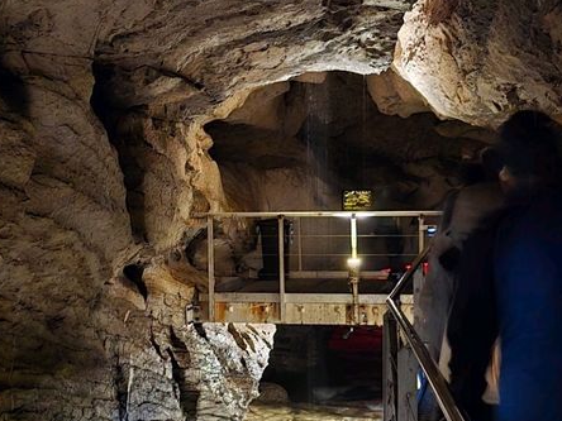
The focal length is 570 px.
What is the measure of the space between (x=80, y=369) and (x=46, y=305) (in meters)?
0.89

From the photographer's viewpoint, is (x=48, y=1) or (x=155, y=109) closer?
(x=48, y=1)

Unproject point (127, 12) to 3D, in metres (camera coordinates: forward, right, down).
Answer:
(5.05, -1.38, -1.78)

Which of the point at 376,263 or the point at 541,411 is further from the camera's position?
the point at 376,263

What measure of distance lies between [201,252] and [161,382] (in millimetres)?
2791

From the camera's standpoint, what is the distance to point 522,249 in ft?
6.04

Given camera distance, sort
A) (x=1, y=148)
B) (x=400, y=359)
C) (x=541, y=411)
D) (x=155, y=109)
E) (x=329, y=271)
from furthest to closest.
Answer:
(x=329, y=271), (x=155, y=109), (x=1, y=148), (x=400, y=359), (x=541, y=411)

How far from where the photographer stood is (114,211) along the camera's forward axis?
5872 mm

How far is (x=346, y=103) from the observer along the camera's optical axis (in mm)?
13490

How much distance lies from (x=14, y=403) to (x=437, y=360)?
4.50 metres

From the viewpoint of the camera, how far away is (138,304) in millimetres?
7366

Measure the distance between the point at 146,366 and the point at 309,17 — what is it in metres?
4.55

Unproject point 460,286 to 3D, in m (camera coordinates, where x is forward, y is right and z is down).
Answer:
(2.06, 0.64, 0.27)

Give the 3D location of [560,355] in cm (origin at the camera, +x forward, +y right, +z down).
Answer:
(179, 85, 44)

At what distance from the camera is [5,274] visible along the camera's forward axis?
5.04 metres

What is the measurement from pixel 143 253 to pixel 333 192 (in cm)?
739

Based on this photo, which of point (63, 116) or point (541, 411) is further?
point (63, 116)

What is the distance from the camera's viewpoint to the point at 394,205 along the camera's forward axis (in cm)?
1503

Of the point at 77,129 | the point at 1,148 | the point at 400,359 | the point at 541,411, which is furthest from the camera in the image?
the point at 77,129

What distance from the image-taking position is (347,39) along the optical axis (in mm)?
6775

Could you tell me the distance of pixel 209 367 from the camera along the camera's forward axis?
7841 millimetres

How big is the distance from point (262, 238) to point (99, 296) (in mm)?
5983

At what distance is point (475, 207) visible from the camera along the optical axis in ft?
7.36
